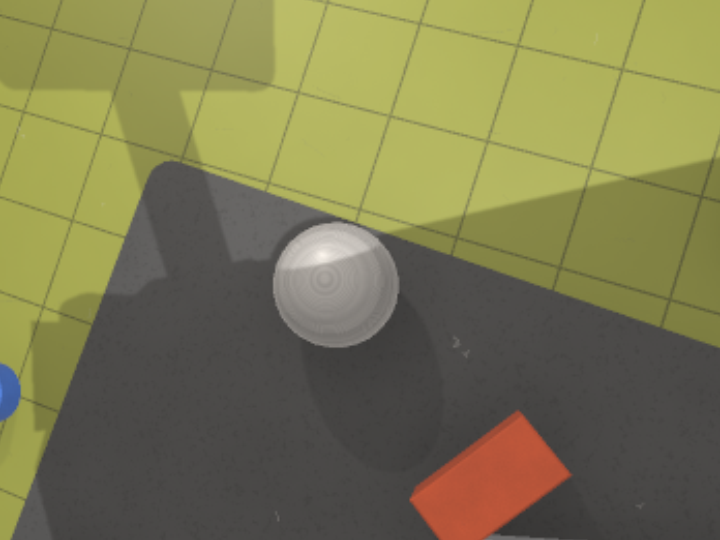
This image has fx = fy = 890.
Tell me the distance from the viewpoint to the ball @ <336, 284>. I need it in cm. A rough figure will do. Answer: 44 cm
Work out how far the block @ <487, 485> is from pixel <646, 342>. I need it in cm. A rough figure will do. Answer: 12 cm
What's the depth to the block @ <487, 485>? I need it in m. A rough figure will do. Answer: 0.44 m
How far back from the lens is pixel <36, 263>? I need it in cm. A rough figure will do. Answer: 54 cm
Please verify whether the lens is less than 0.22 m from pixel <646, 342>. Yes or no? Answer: No
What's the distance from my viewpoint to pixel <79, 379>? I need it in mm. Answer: 524 mm
